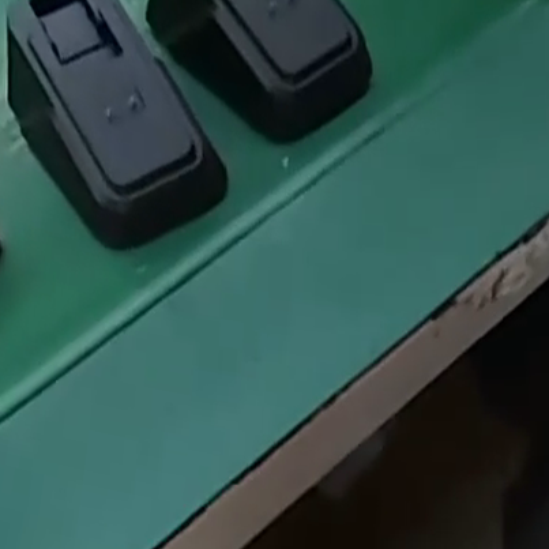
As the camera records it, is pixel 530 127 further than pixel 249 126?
Yes

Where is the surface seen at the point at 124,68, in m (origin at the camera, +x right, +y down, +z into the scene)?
(-0.041, -0.056, 0.283)

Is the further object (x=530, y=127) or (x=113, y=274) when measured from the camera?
(x=530, y=127)

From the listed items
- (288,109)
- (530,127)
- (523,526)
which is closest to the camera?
(288,109)

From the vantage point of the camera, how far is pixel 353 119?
31.2 cm

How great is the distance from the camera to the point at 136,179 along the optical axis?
275 millimetres

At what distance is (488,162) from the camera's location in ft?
1.127

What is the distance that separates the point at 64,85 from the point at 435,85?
0.380 feet

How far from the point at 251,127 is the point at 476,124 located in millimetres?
77

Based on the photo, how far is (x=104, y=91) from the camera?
0.279m

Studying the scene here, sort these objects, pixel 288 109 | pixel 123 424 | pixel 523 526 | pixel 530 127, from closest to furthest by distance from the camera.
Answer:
pixel 123 424 < pixel 288 109 < pixel 530 127 < pixel 523 526

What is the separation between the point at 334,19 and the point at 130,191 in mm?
80

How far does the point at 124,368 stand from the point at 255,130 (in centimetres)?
8.5

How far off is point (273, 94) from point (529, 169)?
0.347 ft

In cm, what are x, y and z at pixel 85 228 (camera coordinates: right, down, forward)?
(-5.4, -1.3, 29.1)

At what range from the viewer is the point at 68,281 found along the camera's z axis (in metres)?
0.283

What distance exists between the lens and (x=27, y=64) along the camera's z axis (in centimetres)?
28.5

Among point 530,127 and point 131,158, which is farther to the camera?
point 530,127

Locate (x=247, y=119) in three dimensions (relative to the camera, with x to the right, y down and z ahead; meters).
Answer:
(-0.008, -0.047, 0.308)

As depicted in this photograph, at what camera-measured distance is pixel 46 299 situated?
0.922 feet

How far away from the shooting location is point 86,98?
0.278 meters

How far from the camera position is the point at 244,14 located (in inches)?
11.56
